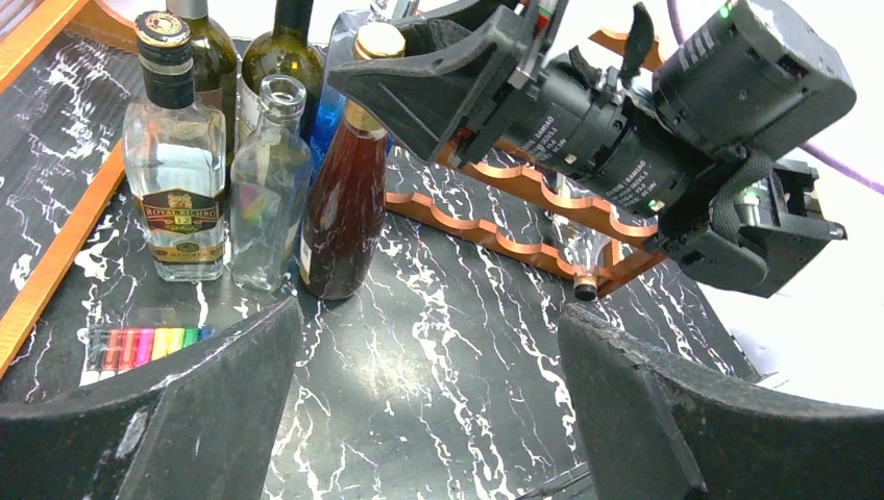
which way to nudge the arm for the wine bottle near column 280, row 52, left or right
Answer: Left.
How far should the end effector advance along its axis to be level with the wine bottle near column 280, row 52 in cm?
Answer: Roughly 28.8 centimeters.
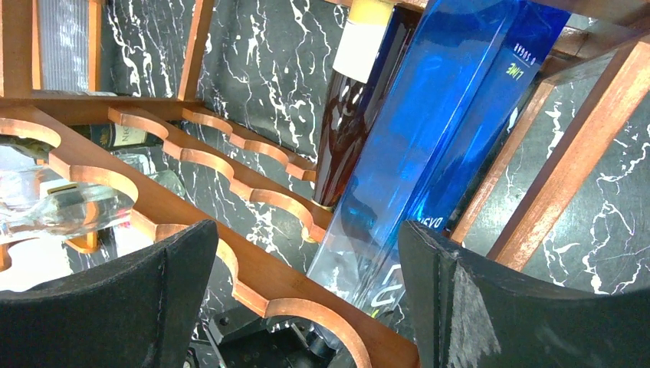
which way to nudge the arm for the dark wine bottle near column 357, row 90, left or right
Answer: Right.
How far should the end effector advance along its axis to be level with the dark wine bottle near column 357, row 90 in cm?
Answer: Roughly 20.1 centimeters.
